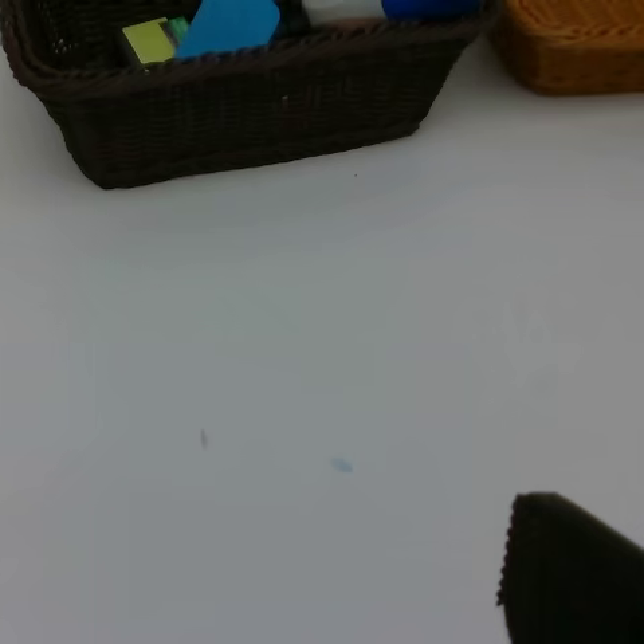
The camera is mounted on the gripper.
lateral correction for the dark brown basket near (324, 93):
right
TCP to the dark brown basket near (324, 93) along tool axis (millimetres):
405
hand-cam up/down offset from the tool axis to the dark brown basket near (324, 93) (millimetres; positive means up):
+12
